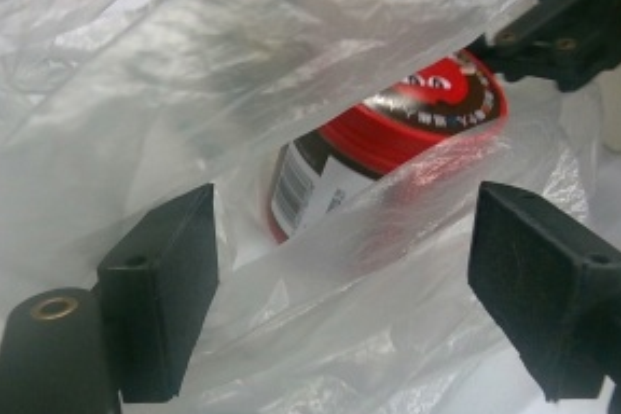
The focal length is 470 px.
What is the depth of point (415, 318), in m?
0.174
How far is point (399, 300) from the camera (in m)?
0.175
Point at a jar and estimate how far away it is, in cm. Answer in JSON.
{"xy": [365, 156], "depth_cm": 13.8}
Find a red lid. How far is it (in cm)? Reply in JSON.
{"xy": [419, 106], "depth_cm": 13.4}
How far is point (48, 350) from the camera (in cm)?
6.2
